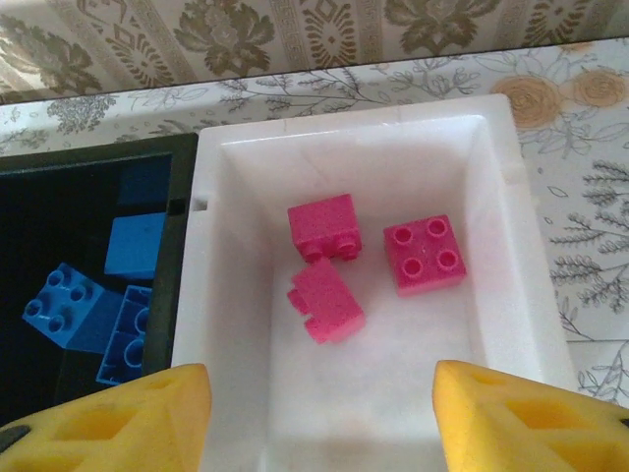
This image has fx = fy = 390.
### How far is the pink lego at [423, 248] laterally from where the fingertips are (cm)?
right 4.9 cm

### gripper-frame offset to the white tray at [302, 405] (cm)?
left 0.8 cm, down 8.0 cm and forward 6.2 cm

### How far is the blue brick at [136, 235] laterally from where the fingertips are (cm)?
left 9.4 cm

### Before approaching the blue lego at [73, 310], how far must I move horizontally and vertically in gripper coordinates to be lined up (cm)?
left 11.7 cm and down 3.7 cm

